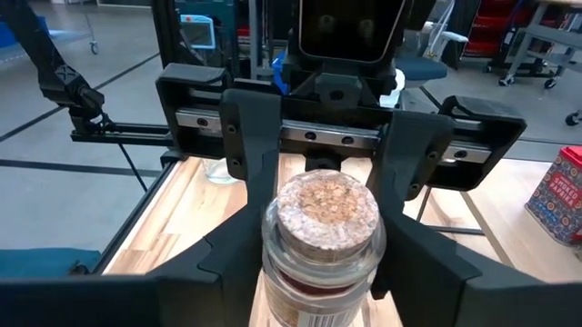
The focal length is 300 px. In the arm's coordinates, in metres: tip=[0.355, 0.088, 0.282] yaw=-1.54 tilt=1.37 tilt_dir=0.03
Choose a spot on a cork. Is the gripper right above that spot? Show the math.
Cork: pixel (328, 211)
Where the gripper would land: (320, 216)
Error right in the picture ≈ 0.000 m
Error up in the picture ≈ -0.018 m
Picture right, in the arm's axes = (cos(yaw), sin(yaw)) = (cos(-1.54), sin(-1.54)) = (0.031, -1.000)
Picture up, in the arm's axes = (-sin(yaw), cos(yaw)) = (1.000, 0.031)
Move = error right × picture right + error up × picture up = 0.000 × (0.031, -1.000) + (-0.018) × (1.000, 0.031) = (-0.018, -0.001) m
Target = tip + move = (0.355, 0.088) + (-0.018, -0.001) = (0.337, 0.087) m
Length of the move = √((-0.018)² + (-0.001)²) = 0.018 m
Lined up (within 0.02 m)? 0.018 < 0.02, so yes
